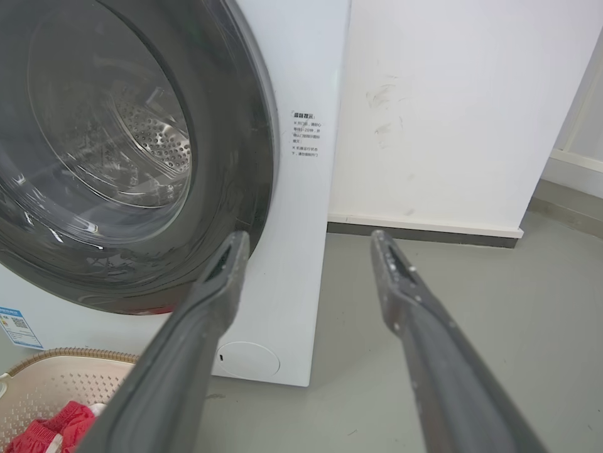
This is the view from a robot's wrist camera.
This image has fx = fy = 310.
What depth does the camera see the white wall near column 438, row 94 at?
Approximately 81.0 centimetres

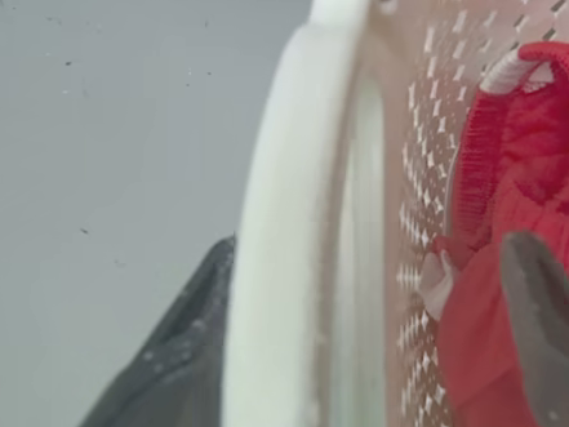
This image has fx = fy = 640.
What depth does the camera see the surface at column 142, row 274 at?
Approximately 24.2 centimetres

